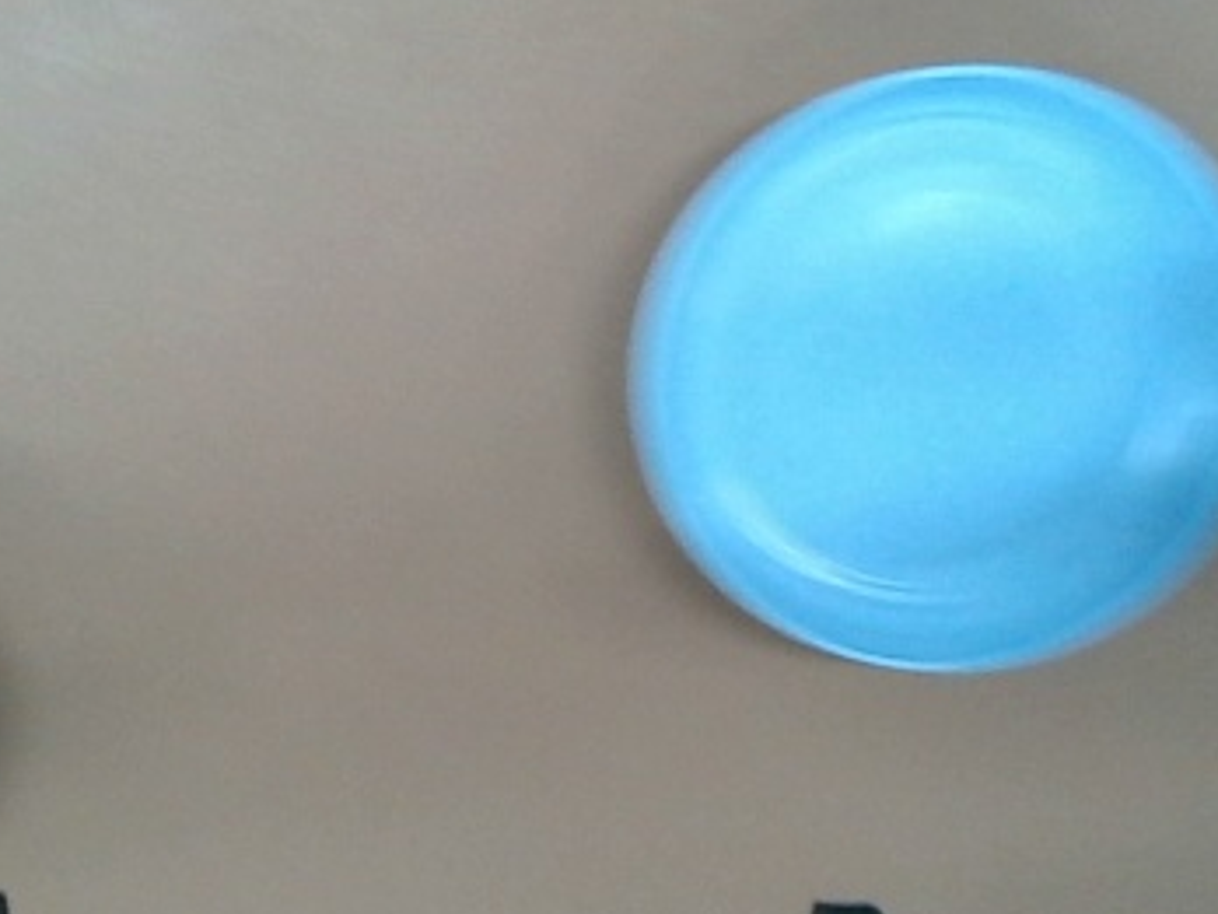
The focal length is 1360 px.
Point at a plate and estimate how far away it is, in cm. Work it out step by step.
Location: (960, 355)
Edges: (959, 68), (959, 670)
Apparent size = 670 - 68 = 602 px
True size ~ 19.9 cm
Distance = focal length * true size / apparent size = 1360 * 19.9 / 602 = 45.0 cm
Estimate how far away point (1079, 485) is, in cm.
45.6
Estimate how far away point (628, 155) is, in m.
0.456
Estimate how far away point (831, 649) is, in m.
0.464
